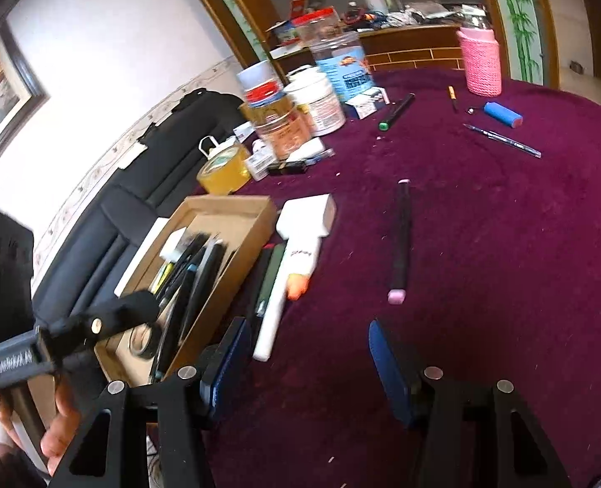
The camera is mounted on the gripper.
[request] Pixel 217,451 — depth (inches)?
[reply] 6.9 in
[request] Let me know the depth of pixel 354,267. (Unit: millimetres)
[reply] 249 mm
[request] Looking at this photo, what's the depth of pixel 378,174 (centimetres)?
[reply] 32.0 cm
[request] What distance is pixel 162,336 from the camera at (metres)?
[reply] 0.268 m
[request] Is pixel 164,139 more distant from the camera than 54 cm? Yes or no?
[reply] yes
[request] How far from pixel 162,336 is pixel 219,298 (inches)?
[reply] 4.0 in
